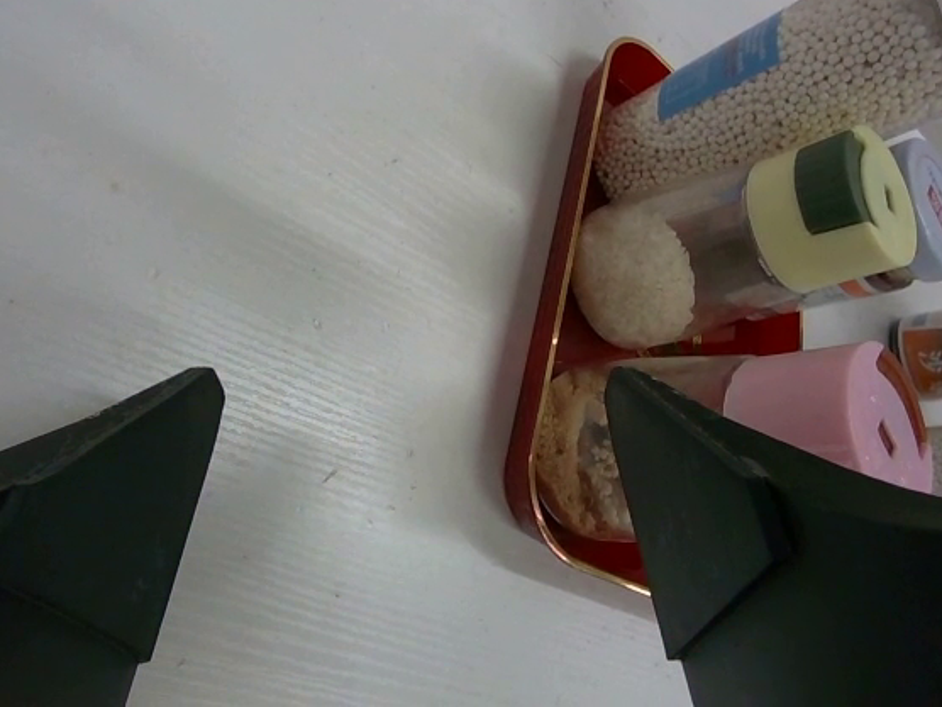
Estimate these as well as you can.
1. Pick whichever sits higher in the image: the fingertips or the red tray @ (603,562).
the fingertips
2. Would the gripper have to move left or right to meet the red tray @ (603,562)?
right
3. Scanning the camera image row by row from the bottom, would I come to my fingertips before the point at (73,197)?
yes
